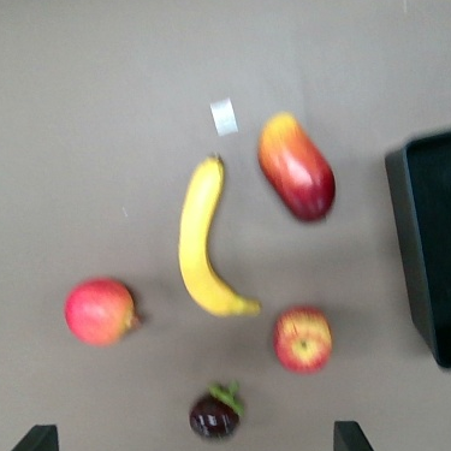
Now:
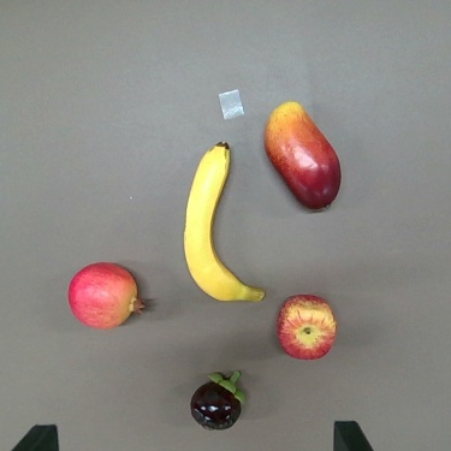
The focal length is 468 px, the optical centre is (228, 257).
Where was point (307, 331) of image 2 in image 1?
[303, 345]
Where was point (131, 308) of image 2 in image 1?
[128, 324]
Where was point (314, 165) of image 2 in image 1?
[308, 180]
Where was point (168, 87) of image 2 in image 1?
[160, 99]
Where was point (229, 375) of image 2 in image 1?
[226, 386]
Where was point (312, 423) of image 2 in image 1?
[309, 431]
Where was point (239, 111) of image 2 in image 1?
[232, 122]
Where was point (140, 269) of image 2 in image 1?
[135, 282]
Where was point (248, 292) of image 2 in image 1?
[244, 306]
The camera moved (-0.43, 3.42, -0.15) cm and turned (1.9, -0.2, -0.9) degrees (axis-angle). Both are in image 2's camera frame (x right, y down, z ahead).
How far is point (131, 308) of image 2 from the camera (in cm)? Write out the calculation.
In image 1: (128, 324)
Lens distortion: small
Corrected for the turn = (128, 324) rotated by (-1.9, 0.2, 0.9) degrees = (128, 338)
Parallax in y = 338 − 308 = 30 px
Pixels from centre = 338 − 257 = 81 px
Depth = (focal length × move down − pixels from centre × move ahead) / parallax = (468 × 3.42 − 81 × (-0.15)) / 30 = (1600.56 − (-12.15)) / 30 = 1612.71 / 30 = 53.8 cm
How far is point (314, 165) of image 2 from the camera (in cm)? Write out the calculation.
In image 1: (308, 180)
Lens distortion: small
Corrected for the turn = (308, 180) rotated by (-1.9, 0.2, 0.9) degrees = (310, 197)
Parallax in y = 197 − 165 = 32 px
Pixels from centre = 197 − 257 = -60 px
Depth = (focal length × move down − pixels from centre × move ahead) / parallax = (468 × 3.42 − (-60) × (-0.15)) / 32 = (1600.56 − 9) / 32 = 1591.56 / 32 = 49.7 cm
